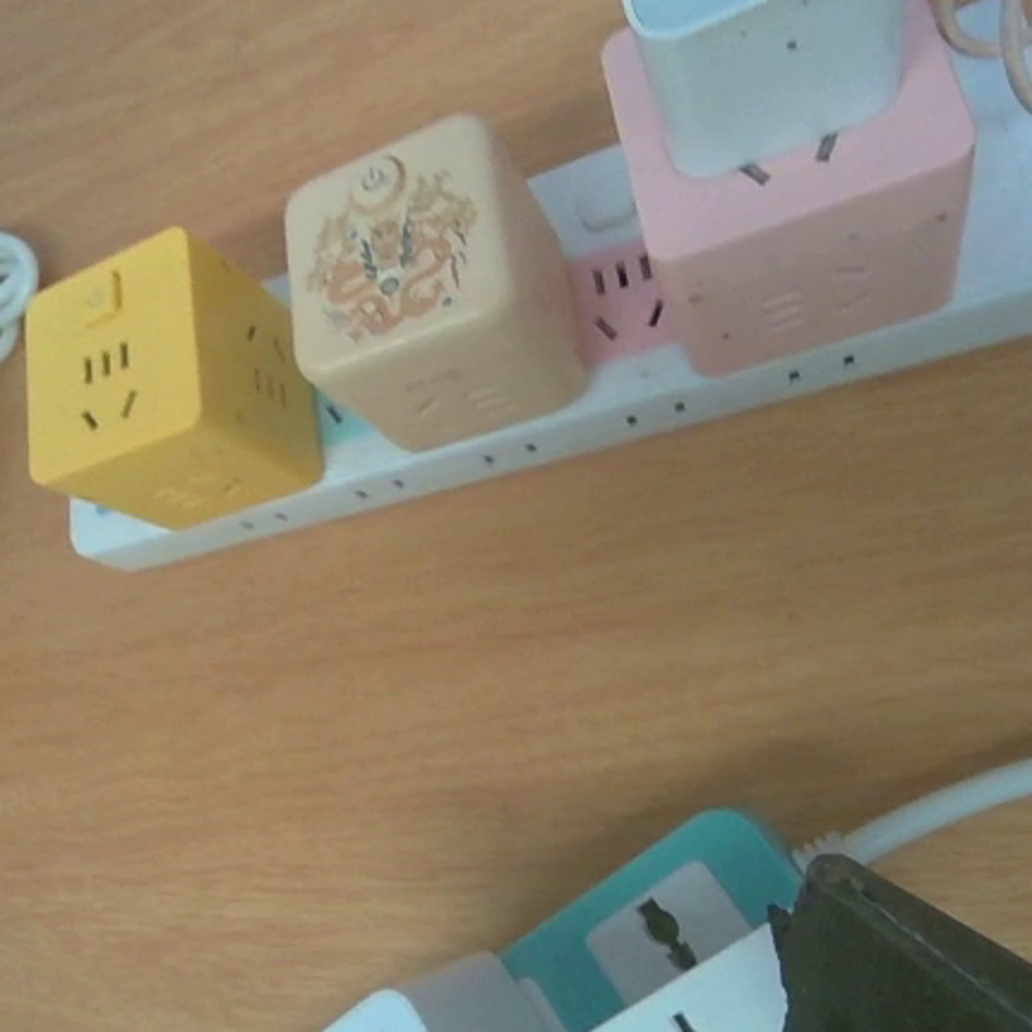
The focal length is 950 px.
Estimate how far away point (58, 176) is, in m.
0.419
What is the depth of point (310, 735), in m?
0.299
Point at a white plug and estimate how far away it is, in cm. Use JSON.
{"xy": [711, 1026], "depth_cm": 15.5}
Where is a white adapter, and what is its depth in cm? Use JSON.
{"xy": [754, 78], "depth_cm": 15.8}
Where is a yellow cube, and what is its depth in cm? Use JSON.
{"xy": [169, 394], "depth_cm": 23.7}
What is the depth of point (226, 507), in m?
0.287
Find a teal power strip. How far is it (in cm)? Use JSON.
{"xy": [706, 886], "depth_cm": 21.0}
